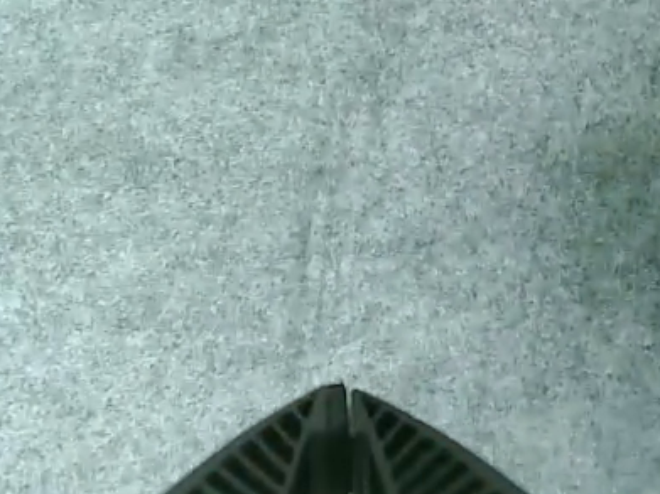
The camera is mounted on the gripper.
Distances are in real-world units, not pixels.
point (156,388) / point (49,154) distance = 3.8 in.
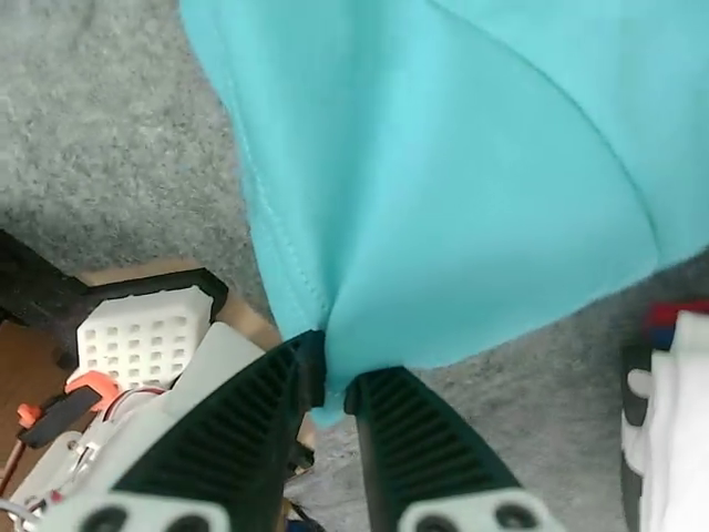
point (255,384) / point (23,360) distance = 7.5 in.
